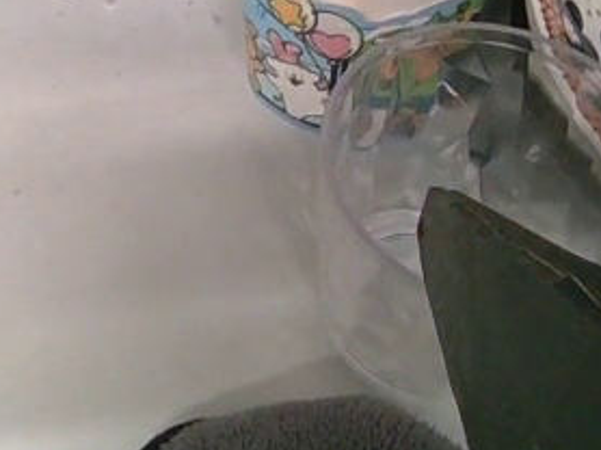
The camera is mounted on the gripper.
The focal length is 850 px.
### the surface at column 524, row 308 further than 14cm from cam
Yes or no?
No

